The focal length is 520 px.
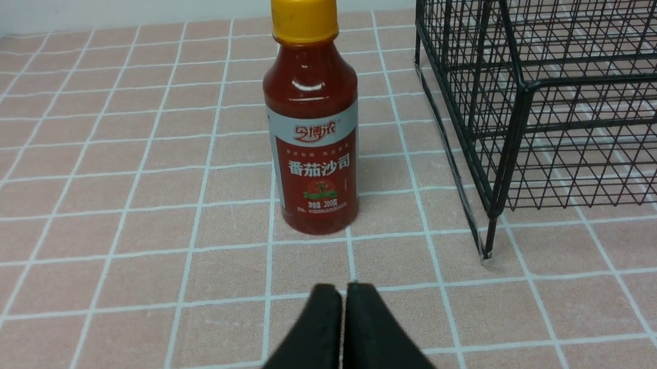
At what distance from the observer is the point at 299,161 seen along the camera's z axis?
0.949ft

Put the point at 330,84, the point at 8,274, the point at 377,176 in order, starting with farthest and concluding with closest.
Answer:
the point at 377,176
the point at 8,274
the point at 330,84

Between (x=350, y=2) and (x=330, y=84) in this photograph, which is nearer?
(x=330, y=84)

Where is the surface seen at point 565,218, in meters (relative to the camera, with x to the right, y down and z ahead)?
(0.148, 0.021, 0.329)

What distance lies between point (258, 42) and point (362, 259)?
0.961ft

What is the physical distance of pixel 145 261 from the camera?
0.314m

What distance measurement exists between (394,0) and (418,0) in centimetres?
13.4

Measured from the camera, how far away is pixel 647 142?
365 millimetres

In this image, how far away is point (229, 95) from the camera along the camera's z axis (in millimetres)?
449

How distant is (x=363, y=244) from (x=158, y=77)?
27.0 cm

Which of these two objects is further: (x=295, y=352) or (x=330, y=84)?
(x=330, y=84)

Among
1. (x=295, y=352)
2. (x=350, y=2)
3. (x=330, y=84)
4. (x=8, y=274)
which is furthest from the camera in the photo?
(x=350, y=2)

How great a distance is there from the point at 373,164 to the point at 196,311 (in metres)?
0.161

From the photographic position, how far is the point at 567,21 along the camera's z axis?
1.717 ft

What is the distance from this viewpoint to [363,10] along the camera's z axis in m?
0.563

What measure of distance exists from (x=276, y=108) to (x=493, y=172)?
0.488 ft

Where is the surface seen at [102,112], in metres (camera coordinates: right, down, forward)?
(-0.186, -0.059, 0.437)

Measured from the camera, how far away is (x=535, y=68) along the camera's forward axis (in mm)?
460

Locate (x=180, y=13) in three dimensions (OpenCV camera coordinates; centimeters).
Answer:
(-15.3, -17.7, 54.8)

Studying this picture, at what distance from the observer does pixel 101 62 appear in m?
0.500

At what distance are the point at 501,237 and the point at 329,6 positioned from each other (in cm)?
17.3

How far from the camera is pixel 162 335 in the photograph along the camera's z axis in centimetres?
27.4

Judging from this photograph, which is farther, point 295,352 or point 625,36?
point 625,36
